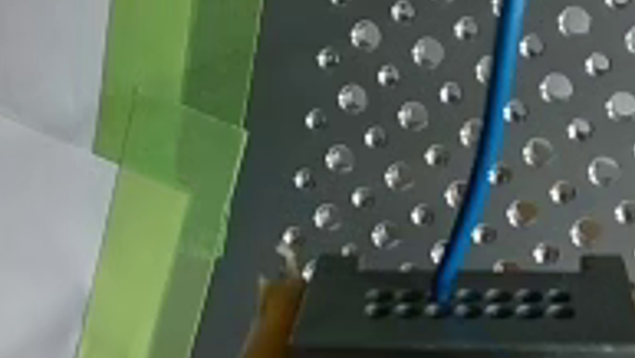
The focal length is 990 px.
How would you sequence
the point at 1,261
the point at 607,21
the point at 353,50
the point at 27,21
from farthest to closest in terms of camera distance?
the point at 1,261 → the point at 27,21 → the point at 353,50 → the point at 607,21

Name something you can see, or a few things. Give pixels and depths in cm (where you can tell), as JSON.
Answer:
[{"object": "green tape", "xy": [172, 162], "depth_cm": 33.4}, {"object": "blue cable", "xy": [501, 50]}, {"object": "connector", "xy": [468, 336]}]

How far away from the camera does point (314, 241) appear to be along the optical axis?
0.322 m

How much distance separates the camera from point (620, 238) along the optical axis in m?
0.285

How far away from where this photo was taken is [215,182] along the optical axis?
0.330m

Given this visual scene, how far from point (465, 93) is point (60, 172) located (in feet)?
0.474

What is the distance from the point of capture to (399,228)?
31.1 cm

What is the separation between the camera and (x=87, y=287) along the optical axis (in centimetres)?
35.9

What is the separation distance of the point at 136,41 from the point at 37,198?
0.231 feet

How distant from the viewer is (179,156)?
0.332 metres

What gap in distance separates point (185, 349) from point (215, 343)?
0.012 meters

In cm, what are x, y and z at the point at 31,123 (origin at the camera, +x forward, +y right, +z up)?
(35.1, -9.5, 1.9)

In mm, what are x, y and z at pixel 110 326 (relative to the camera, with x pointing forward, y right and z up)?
(359, -71, -51)

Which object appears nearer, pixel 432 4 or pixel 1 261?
pixel 432 4

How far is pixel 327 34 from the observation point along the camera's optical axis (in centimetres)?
30.3

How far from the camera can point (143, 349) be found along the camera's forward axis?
1.168 feet

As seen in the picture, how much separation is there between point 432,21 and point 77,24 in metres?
0.119

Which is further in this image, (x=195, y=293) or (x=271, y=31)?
(x=195, y=293)
